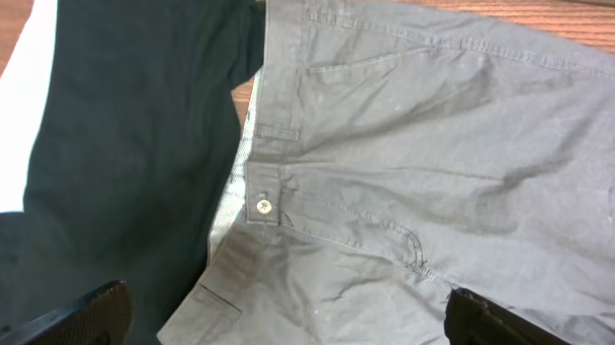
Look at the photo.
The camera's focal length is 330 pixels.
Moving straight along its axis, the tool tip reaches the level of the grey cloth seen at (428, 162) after 0.28 m.
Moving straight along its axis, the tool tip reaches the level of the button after 0.25 m.
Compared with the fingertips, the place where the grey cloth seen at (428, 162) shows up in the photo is higher.
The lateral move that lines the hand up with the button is 0.03 m to the left.
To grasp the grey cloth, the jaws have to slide right.
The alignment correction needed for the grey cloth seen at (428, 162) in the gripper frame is 0.16 m to the right and 0.07 m down.
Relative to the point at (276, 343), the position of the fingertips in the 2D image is higher.
